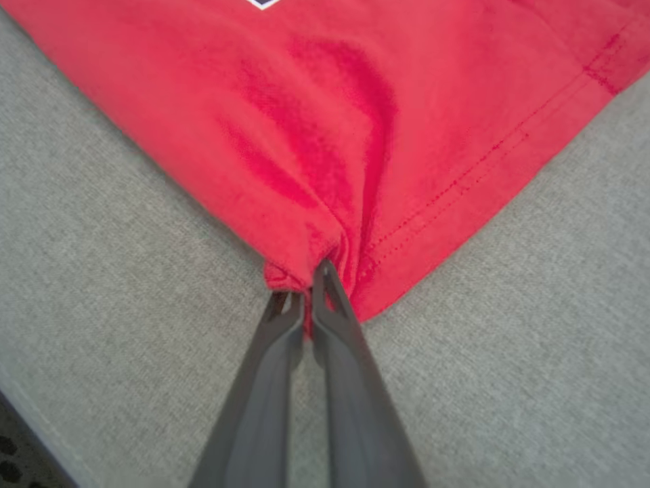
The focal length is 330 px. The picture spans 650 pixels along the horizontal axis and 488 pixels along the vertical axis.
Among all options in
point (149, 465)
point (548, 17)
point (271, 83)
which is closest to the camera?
point (149, 465)

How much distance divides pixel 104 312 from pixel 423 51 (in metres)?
0.156

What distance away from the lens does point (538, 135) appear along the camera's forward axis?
13.4 cm

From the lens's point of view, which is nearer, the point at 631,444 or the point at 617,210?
the point at 631,444

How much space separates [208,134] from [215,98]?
17mm

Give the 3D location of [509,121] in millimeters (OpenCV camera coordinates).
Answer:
(71, -47, 133)

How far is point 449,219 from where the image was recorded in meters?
0.122

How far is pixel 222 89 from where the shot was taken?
0.406ft

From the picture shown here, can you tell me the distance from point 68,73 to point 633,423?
9.93 inches

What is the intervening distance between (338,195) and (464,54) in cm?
8.3

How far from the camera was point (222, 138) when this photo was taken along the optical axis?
0.381ft

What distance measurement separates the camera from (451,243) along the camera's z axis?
0.122 metres

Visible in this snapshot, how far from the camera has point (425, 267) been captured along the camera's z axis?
0.118m

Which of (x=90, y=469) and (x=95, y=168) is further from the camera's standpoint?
(x=95, y=168)

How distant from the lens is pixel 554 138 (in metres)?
0.135

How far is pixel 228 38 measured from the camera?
12.9 centimetres

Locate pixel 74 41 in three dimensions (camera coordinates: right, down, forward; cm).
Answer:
(-10.7, -8.7, 13.0)

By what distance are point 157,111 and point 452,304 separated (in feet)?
0.418

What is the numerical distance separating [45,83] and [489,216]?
194mm

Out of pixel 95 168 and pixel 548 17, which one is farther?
pixel 548 17

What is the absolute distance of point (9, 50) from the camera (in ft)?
0.455

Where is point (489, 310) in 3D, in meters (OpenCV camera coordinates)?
(0.056, 0.023, 0.120)

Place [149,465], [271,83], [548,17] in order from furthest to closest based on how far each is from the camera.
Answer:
1. [548,17]
2. [271,83]
3. [149,465]
